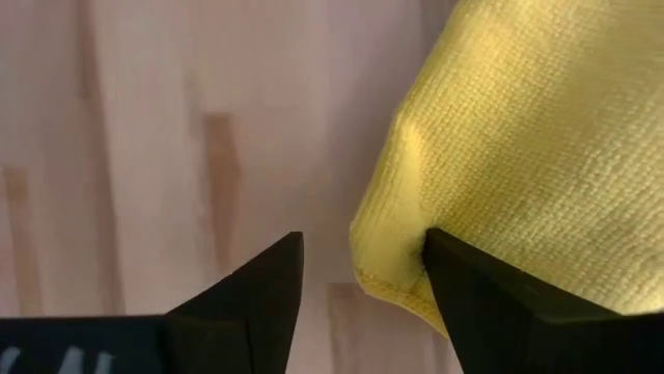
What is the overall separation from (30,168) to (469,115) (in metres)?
0.144

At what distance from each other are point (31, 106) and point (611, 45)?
0.564ft

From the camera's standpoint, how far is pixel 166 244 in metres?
0.108

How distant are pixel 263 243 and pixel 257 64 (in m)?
0.052

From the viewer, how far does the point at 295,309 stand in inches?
3.56

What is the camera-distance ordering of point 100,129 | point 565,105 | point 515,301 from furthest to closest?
point 100,129 > point 565,105 > point 515,301

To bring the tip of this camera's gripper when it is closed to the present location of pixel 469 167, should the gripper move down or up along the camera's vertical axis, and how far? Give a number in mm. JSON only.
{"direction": "up", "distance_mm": 25}

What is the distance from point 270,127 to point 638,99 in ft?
0.306

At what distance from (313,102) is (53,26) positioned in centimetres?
8.8

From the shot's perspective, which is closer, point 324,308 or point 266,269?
point 266,269

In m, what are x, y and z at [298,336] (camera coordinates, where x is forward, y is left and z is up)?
(0.106, 0.012, -0.046)

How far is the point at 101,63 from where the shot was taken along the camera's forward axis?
103 mm

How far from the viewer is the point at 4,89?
0.111 metres

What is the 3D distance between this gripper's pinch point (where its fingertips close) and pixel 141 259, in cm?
7.5

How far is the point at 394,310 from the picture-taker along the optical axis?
0.331 feet

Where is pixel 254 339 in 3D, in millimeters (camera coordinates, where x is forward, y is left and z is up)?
(61, 15, -27)

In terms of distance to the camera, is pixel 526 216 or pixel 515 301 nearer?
pixel 515 301

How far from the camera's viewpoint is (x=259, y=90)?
9.5cm

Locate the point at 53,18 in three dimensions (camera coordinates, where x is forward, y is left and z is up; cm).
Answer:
(10.4, 8.9, 5.3)

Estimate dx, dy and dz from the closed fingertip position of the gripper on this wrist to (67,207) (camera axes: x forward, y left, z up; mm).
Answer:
(4, 102, 12)

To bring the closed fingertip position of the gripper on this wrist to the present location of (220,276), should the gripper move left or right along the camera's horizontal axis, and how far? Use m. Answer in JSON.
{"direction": "left", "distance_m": 0.047}

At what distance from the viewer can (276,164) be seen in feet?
0.320

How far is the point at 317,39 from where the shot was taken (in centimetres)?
9.0

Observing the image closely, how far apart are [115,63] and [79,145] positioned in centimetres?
3.0

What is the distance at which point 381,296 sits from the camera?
9.8cm

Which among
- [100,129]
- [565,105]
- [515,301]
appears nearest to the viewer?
[515,301]

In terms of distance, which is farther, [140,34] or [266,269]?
[140,34]
